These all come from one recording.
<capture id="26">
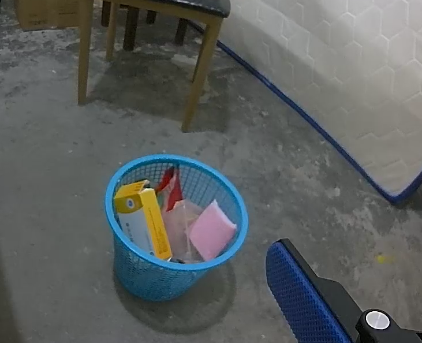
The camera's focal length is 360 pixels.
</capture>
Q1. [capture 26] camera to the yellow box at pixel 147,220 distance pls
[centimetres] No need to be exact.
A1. 53 cm from the camera.

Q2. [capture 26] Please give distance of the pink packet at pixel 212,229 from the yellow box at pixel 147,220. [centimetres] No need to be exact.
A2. The distance is about 15 cm.

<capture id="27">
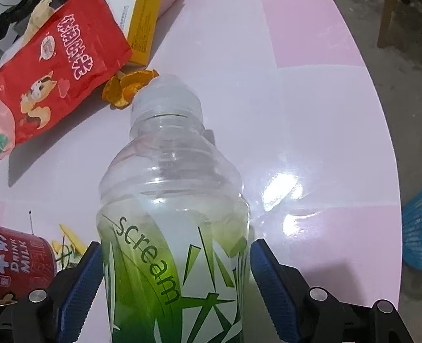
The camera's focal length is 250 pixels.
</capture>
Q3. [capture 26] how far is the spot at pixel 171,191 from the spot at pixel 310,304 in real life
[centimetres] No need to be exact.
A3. Roughly 57 cm in a straight line.

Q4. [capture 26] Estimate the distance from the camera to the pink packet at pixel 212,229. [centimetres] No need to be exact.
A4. Approximately 64 cm.

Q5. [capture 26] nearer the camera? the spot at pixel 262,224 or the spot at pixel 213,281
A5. the spot at pixel 213,281

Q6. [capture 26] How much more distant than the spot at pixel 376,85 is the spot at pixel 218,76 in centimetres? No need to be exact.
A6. By about 31 cm.

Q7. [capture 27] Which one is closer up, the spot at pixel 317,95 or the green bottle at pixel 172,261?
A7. The closer one is the green bottle at pixel 172,261.

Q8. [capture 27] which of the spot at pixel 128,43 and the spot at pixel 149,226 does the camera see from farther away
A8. The spot at pixel 128,43 is deeper.

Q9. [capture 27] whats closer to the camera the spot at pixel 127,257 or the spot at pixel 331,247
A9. The spot at pixel 127,257.

